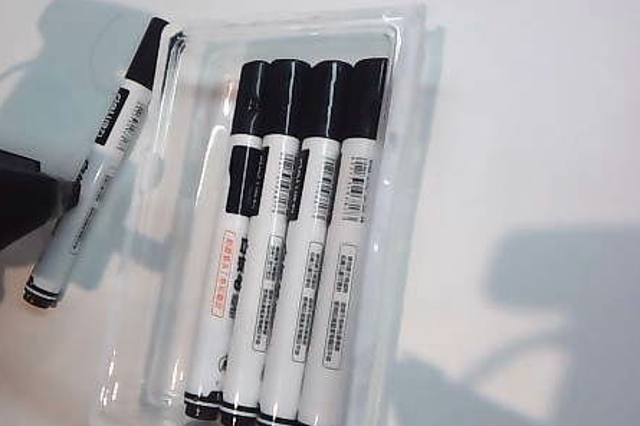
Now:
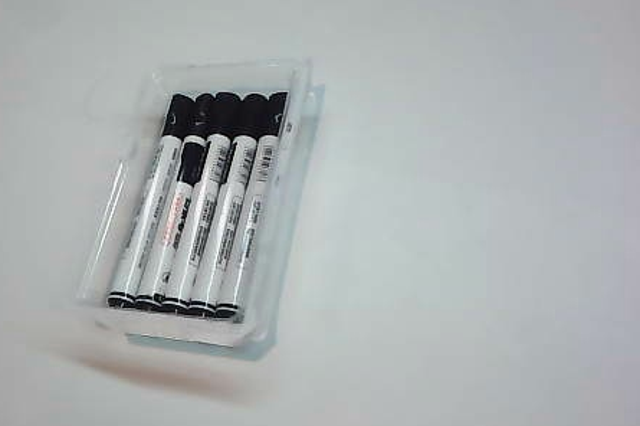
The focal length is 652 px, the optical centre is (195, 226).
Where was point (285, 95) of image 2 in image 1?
[382, 67]
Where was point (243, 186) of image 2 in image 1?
[323, 225]
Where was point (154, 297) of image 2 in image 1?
[210, 397]
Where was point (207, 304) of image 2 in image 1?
[283, 419]
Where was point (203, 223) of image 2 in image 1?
[268, 284]
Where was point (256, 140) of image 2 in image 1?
[339, 145]
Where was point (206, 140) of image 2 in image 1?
[263, 142]
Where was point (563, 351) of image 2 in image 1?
out of view
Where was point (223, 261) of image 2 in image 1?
[301, 349]
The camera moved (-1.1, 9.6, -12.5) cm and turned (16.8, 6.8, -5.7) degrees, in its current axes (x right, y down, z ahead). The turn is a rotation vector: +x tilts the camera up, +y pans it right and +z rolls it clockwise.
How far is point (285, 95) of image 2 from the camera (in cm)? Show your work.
In image 1: (382, 67)
Lens distortion: small
Without the rotation = (382, 67) rotated by (-16.8, -6.8, 5.7) degrees = (302, 277)
Parallax in y = 277 − 95 = 182 px
Pixels from centre = 277 − 226 = 51 px
Depth = (focal length × move down − pixels from centre × move ahead) ÷ parallax = (652 × 9.6 − 51 × (-12.5)) ÷ 182 = (6259.2 − (-637.5)) ÷ 182 = 6896.7 ÷ 182 = 37.9 cm
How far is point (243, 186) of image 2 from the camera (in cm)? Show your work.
In image 1: (323, 225)
Lens distortion: small
Without the rotation = (323, 225) rotated by (-16.8, -6.8, 5.7) degrees = (237, 430)
Parallax in y = 430 − 186 = 244 px
Pixels from centre = 430 − 226 = 204 px
Depth = (focal length × move down − pixels from centre × move ahead) ÷ parallax = (652 × 9.6 − 204 × (-12.5)) ÷ 244 = (6259.2 − (-2550)) ÷ 244 = 8809.2 ÷ 244 = 36.1 cm
